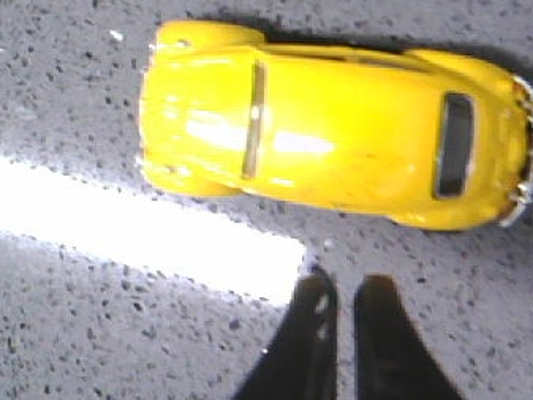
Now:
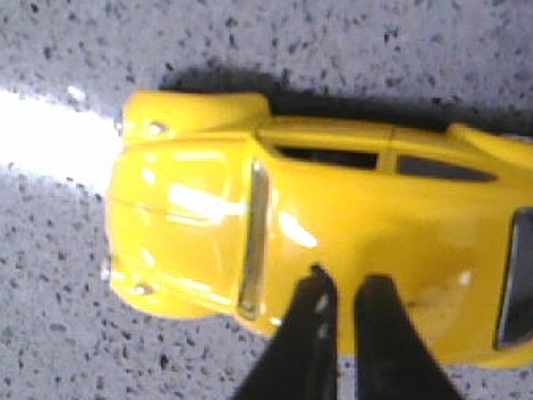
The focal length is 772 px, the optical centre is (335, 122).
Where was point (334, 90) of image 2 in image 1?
[315, 31]
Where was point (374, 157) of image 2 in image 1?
[342, 58]
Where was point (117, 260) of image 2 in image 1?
[148, 150]
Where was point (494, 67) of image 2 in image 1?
[436, 11]
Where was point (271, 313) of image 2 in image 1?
[266, 175]
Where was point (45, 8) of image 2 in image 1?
out of view
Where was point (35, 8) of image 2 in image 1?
out of view
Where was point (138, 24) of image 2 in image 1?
out of view
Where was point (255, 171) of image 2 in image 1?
[255, 65]
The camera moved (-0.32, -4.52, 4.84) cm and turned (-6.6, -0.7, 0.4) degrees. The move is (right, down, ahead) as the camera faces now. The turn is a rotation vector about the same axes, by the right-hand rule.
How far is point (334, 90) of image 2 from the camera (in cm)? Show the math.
Same point in image 1: (315, 31)
Lens distortion: small
Corrected for the turn = (315, 31) rotated by (6.6, 0.7, -0.4) degrees = (323, -61)
Shift in y = -61 - 90 = -151 px
Pixels from centre = -61 - 122 = -183 px
Depth = (focal length * move down - pixels from centre * move ahead) / shift = (772 * (-4.52) - (-183) * 4.84) / (-151) = (-3489.44 - (-885.72)) / (-151) = -2603.72 / (-151) = 17.2 cm
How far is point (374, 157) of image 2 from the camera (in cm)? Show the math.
Same point in image 1: (342, 58)
Lens distortion: small
Corrected for the turn = (342, 58) rotated by (6.6, 0.7, -0.4) degrees = (351, -33)
Shift in y = -33 - 157 = -190 px
Pixels from centre = -33 - 122 = -155 px
Depth = (focal length * move down - pixels from centre * move ahead) / shift = (772 * (-4.52) - (-155) * 4.84) / (-190) = (-3489.44 - (-750.2)) / (-190) = -2739.24 / (-190) = 14.4 cm
